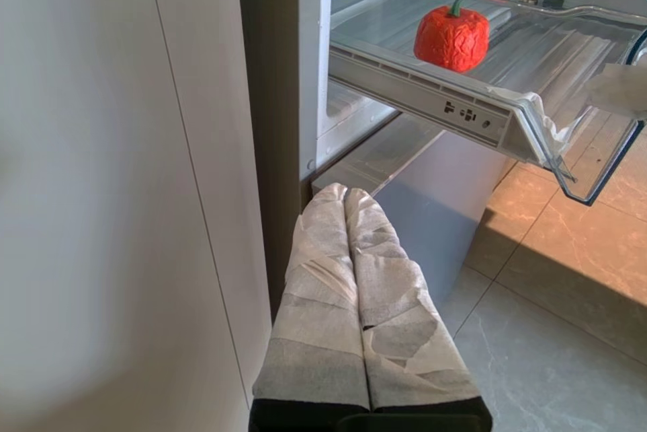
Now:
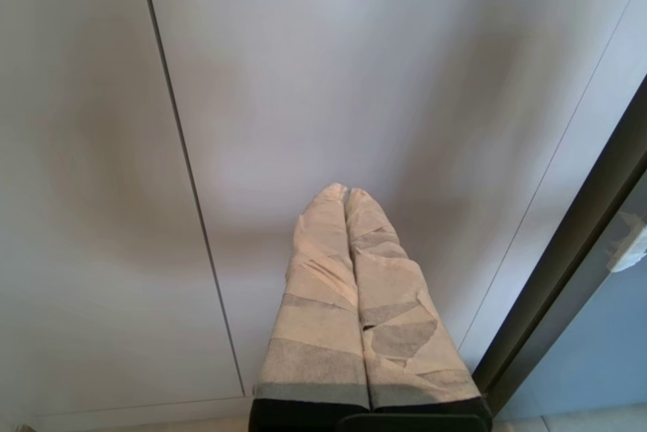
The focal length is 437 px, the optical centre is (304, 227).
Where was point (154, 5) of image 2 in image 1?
out of view
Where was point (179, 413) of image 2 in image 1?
out of view
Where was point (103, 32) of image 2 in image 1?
out of view
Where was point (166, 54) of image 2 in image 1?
out of view
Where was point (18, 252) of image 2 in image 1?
out of view
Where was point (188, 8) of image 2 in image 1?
out of view
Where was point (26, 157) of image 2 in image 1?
out of view
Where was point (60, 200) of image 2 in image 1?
out of view
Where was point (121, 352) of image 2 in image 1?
out of view
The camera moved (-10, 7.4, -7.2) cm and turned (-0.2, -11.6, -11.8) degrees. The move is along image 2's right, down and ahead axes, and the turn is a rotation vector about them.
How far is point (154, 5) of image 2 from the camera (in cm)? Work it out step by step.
In image 1: out of view, so can't triangulate
Estimated depth ≈ 36.6 cm
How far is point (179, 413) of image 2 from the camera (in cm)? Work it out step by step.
In image 1: out of view, so can't triangulate
Estimated depth ≈ 98.3 cm
